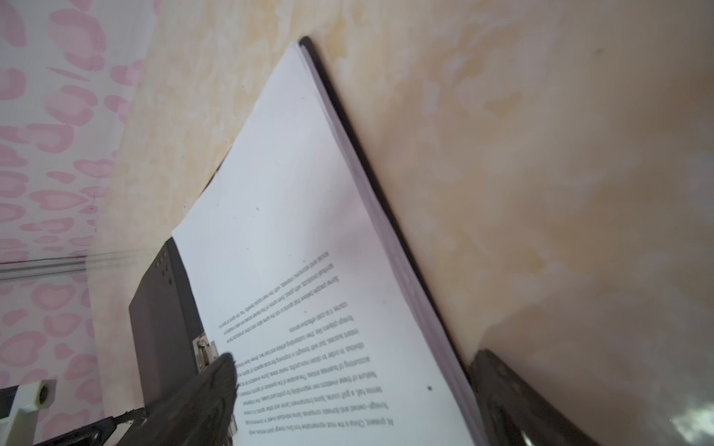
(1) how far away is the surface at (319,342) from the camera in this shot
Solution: 14.1 cm
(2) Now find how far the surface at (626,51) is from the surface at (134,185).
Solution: 49.3 cm
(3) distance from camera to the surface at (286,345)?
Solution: 15.9 cm
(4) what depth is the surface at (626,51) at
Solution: 7.0 cm
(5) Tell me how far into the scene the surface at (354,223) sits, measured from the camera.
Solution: 12.2 cm
